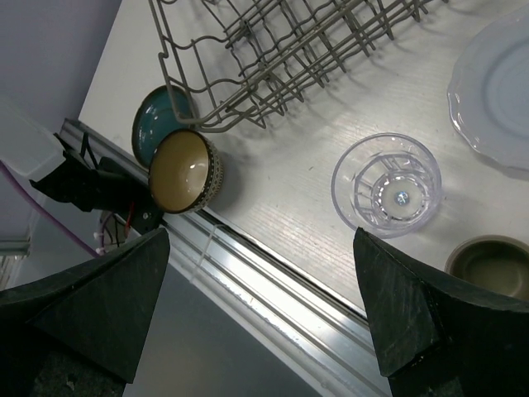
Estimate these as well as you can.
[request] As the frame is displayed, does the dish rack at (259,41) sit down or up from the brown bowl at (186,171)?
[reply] up
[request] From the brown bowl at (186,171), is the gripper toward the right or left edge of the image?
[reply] right
